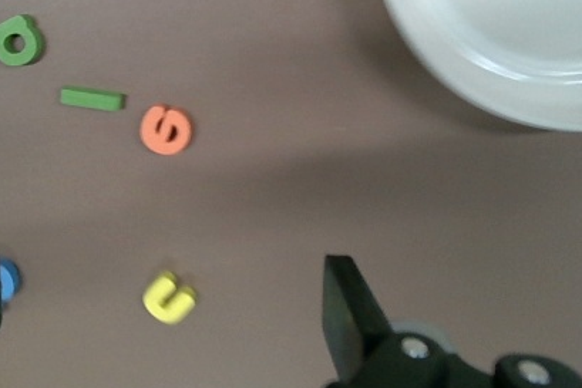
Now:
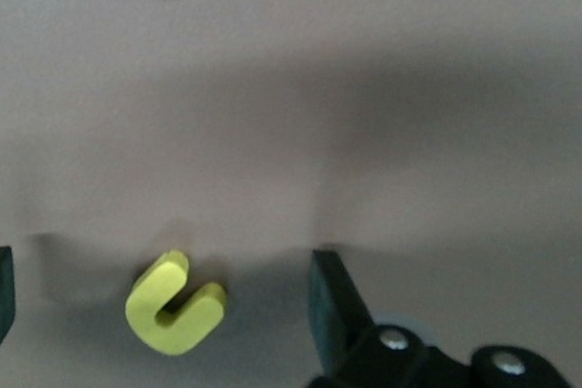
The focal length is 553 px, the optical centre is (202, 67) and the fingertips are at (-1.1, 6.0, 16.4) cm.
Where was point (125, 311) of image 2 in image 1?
[144, 301]
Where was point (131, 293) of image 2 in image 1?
[145, 291]
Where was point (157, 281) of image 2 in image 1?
[158, 286]
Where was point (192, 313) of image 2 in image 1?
[178, 302]
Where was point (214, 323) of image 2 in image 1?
[190, 307]
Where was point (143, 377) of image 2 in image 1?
[155, 334]
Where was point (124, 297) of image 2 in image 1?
[142, 293]
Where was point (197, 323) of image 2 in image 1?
[180, 307]
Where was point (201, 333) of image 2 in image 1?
[184, 312]
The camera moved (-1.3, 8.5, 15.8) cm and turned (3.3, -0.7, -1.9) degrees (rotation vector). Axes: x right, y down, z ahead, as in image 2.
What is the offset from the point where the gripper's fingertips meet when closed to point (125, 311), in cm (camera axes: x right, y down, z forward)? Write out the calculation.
In image 1: (144, 301)
Lens distortion: small, but the shift is too small to rely on once the turn is undone
Depth by eye ~ 15.1 cm
Right of the camera = (x - centre x) * depth / focal length = (125 - 202) * 15.1 / 553 = -2.1 cm
Down from the camera = (y - centre y) * depth / focal length = (311 - 67) * 15.1 / 553 = 6.7 cm
Offset = (right, down, depth) - fingertips = (-2.1, 6.7, 15.1) - (-1.1, 6.0, 16.4) = (-1.0, 0.7, -1.3) cm
Would the fingertips close on that exact spot? yes
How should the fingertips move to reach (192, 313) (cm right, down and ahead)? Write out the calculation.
In image 1: (178, 302)
Lens distortion: small, but the shift is too small to rely on once the turn is undone
Depth by eye ~ 14.9 cm
Right of the camera = (x - centre x) * depth / focal length = (192 - 202) * 14.9 / 553 = -0.3 cm
Down from the camera = (y - centre y) * depth / focal length = (313 - 67) * 14.9 / 553 = 6.6 cm
Offset = (right, down, depth) - fingertips = (-0.3, 6.6, 14.9) - (-1.1, 6.0, 16.4) = (0.8, 0.6, -1.5) cm
Would the fingertips close on that exact spot? yes
